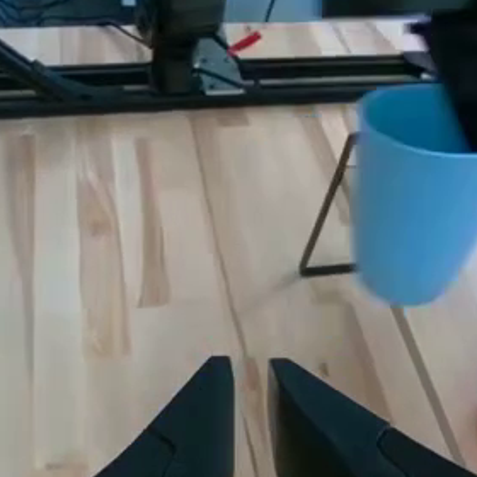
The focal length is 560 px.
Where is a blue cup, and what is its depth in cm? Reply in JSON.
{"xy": [430, 186], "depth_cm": 26.0}
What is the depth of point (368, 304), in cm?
55.8
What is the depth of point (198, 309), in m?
0.54
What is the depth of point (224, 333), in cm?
52.7
